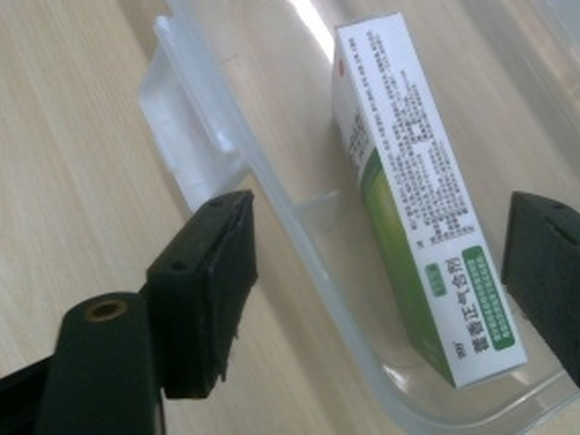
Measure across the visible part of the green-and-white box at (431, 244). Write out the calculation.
Actual size ≈ 13.6 cm
Edges: (354, 24), (479, 379)
Size in the image = sqrt((479 - 354)^2 + (379 - 24)^2) = 376 px
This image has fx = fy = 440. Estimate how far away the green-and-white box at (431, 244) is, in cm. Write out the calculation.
Depth = focal length * actual size / size in the image = 440 * 13.6 / 376 = 15.9 cm
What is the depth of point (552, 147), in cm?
27.0
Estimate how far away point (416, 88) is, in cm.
16.8
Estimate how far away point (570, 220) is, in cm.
8.5
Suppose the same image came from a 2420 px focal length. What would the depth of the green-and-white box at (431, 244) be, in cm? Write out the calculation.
Depth = focal length * actual size / size in the image = 2420 * 13.6 / 376 = 87.5 cm
